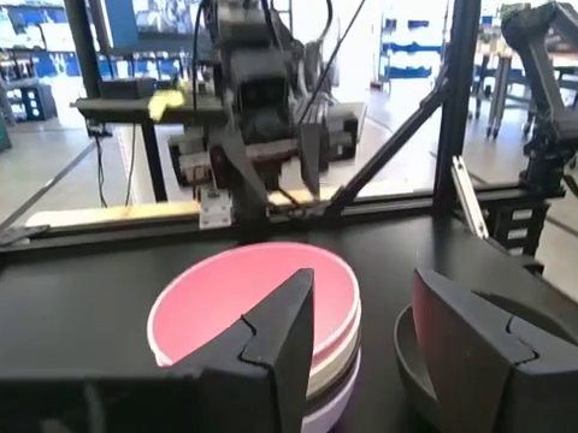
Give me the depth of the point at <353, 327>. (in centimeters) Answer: The camera is 26 centimeters from the point at <353, 327>.
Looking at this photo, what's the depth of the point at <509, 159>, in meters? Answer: Around 3.45 meters.
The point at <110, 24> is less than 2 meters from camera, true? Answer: yes
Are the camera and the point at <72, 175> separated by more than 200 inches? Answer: no
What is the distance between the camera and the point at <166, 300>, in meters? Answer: About 0.31 meters from the camera.
